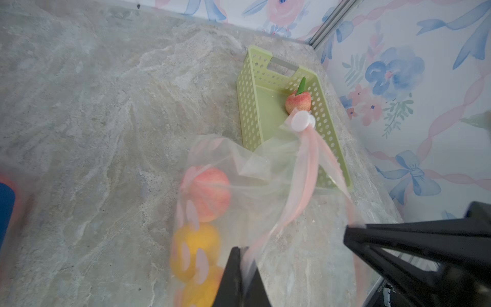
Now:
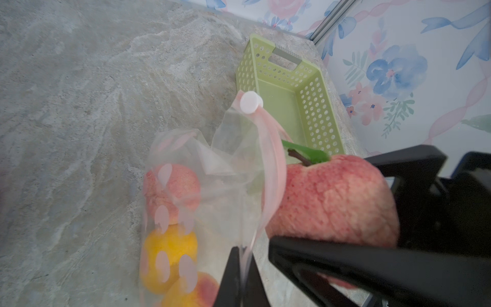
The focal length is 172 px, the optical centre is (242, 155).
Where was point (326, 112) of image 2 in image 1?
[324, 115]
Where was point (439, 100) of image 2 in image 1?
[437, 100]
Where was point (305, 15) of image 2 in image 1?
[303, 21]
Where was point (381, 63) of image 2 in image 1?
[379, 65]
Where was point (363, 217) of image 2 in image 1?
moved
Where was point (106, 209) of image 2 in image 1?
[121, 209]
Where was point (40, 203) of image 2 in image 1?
[65, 204]
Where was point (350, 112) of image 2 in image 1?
[351, 113]
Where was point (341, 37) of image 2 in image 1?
[339, 40]
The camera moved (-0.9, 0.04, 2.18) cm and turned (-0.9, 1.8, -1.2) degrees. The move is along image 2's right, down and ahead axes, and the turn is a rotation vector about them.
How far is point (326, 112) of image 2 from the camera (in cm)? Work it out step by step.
Same point in image 1: (324, 115)
Lens distortion: small
With the camera's turn undone = (324, 115) rotated by (0.9, -1.8, 1.2) degrees = (319, 114)
Disparity in x = 319 − 326 = -7 px, too small to triangulate
Depth by eye ≈ 40.6 cm
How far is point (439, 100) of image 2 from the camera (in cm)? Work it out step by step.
Same point in image 1: (437, 100)
Lens distortion: small
With the camera's turn undone = (437, 100) rotated by (0.9, -1.8, 1.2) degrees = (427, 103)
Disparity in x = 427 − 439 = -12 px
Pixels from centre = 427 − 242 = 185 px
Depth = (focal length × move right − pixels from centre × move ahead) ÷ disparity = (172 × (-0.9) − 185 × 2.18) ÷ (-12) = (-154.8 − 403.3) ÷ (-12) = -558.1 ÷ (-12) = 46.5 cm
